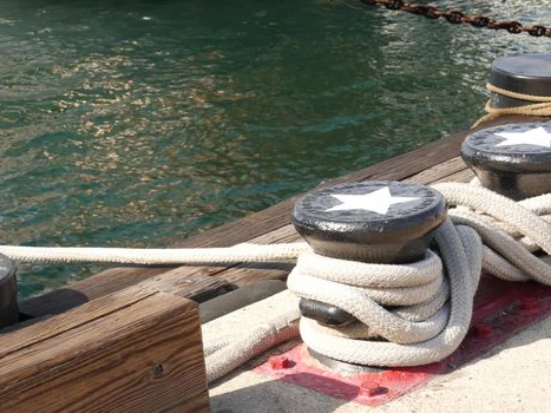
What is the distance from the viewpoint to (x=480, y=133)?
383 centimetres

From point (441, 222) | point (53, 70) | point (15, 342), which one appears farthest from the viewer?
point (53, 70)

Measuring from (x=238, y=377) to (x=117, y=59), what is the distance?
9.61 m

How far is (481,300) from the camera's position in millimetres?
3619

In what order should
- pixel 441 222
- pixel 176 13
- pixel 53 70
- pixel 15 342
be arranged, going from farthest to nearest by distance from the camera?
1. pixel 176 13
2. pixel 53 70
3. pixel 441 222
4. pixel 15 342

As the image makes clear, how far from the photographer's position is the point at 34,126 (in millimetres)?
9806

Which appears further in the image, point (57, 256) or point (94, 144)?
point (94, 144)

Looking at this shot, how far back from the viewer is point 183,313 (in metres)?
2.73

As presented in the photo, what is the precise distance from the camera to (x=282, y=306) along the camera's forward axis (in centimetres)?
369

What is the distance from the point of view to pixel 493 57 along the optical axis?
12999 millimetres

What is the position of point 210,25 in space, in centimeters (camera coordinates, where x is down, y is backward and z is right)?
(-242, -1448, -87)

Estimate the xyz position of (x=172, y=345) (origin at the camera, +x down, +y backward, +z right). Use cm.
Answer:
(35, -271, -26)

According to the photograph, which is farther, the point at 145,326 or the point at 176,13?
the point at 176,13

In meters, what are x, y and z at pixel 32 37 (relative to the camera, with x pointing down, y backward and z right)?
(-2.12, -13.59, -3.04)

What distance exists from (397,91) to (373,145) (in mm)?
1927

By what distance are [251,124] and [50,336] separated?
24.6ft

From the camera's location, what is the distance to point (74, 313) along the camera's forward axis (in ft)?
9.00

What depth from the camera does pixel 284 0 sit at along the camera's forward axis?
642 inches

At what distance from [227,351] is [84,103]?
7.77m

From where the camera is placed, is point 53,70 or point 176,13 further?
point 176,13

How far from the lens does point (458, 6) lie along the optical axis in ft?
54.7

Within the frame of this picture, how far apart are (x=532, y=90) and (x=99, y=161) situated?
4477 millimetres

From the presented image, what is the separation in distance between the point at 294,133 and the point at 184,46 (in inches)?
156
